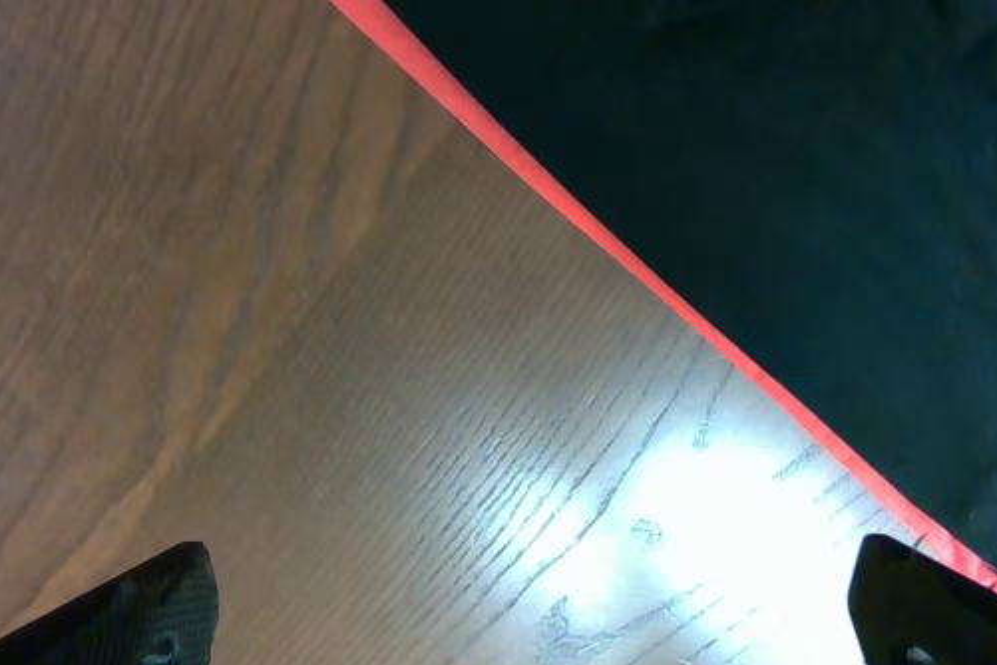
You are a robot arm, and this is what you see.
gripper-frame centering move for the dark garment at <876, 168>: 14.1 cm to the right and 3.2 cm up
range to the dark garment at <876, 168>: 26.1 cm
